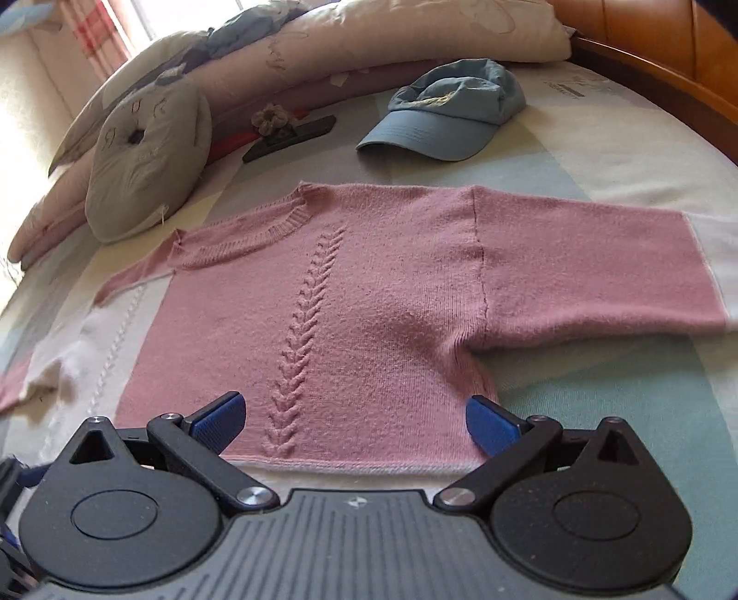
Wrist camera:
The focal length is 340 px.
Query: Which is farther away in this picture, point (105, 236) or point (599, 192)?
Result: Point (105, 236) is farther.
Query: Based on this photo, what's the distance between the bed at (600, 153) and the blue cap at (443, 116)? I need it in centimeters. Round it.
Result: My estimate is 18 centimetres.
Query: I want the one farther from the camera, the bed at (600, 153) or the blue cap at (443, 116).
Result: The more distant is the blue cap.
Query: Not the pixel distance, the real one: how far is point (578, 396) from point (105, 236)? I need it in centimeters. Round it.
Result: Somewhere around 72 centimetres.
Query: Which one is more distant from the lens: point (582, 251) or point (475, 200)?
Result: Point (475, 200), it's more distant.
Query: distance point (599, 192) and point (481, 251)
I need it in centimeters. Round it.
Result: I get 15 centimetres.
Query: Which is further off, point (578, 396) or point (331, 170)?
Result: My answer is point (331, 170).
